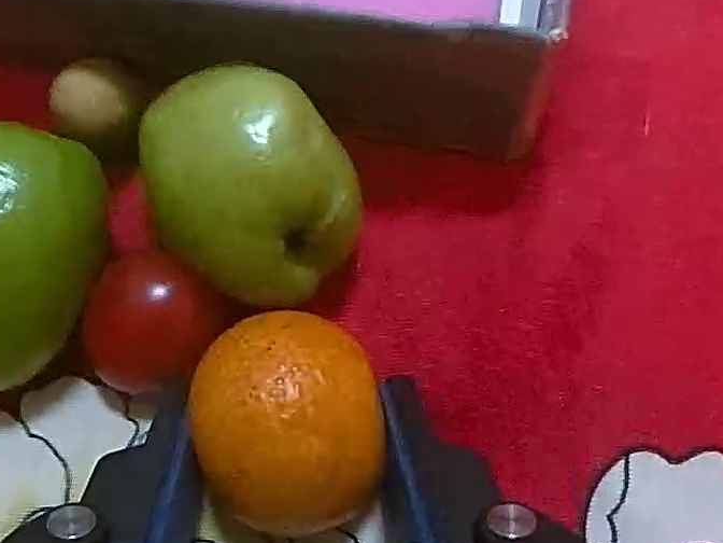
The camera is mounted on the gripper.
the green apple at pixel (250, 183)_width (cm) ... 3.7
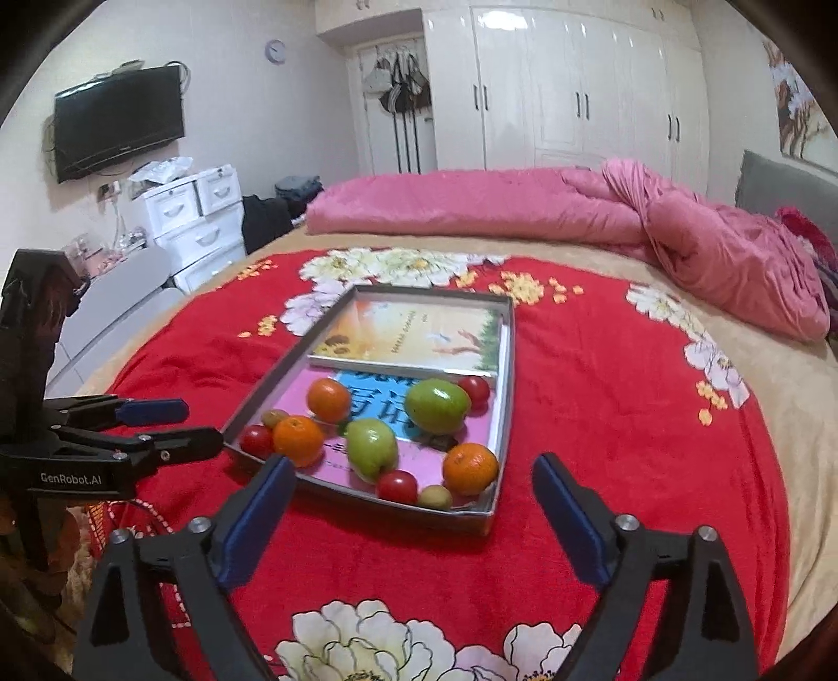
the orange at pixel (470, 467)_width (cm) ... 3.8
